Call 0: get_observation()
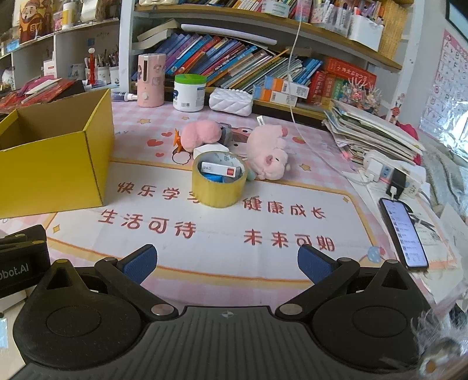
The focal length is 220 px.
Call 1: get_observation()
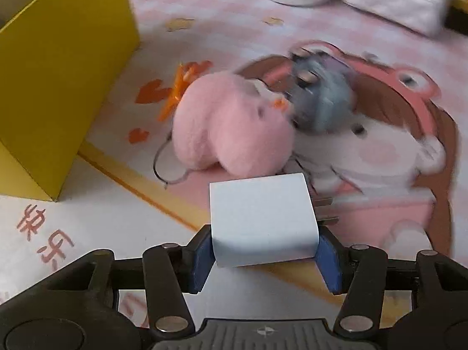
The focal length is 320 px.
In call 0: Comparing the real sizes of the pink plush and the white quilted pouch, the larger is the white quilted pouch.
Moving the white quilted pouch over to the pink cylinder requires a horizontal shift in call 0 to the left.
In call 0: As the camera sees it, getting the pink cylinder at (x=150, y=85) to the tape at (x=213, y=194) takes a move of 19.9 cm to the right, 31.1 cm down and 24.1 cm back.
